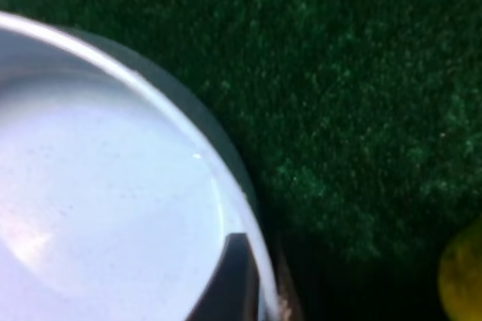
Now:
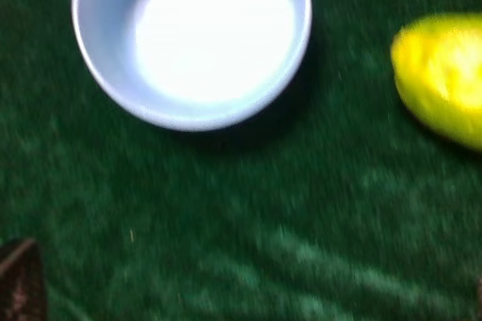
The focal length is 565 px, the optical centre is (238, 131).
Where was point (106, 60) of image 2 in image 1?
out of view
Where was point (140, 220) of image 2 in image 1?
out of view
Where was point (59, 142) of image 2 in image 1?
out of view
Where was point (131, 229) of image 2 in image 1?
out of view
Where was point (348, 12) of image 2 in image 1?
[357, 178]
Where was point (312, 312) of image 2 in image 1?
out of view
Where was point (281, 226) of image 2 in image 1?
out of view
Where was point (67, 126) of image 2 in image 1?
out of view
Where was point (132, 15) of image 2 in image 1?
out of view
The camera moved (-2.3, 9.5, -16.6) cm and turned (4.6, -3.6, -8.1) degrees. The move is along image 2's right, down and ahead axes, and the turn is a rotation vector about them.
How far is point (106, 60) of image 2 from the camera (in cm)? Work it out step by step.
Same point in image 1: out of view, so can't triangulate
Estimated depth: about 29.0 cm
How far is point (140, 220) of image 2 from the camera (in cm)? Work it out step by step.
Same point in image 1: out of view, so can't triangulate
Estimated depth: about 33.8 cm
